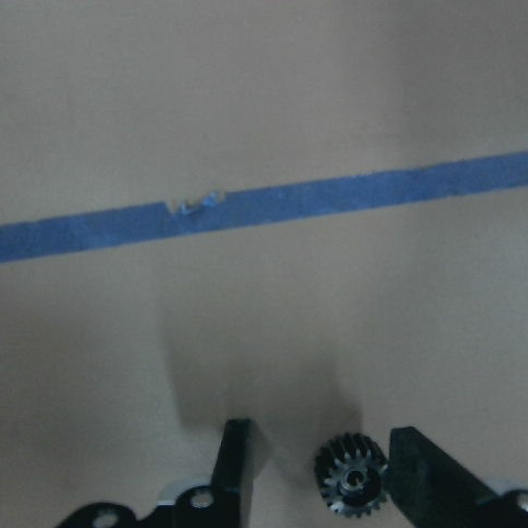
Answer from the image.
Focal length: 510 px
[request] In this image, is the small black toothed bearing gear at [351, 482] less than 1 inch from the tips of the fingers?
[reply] Yes
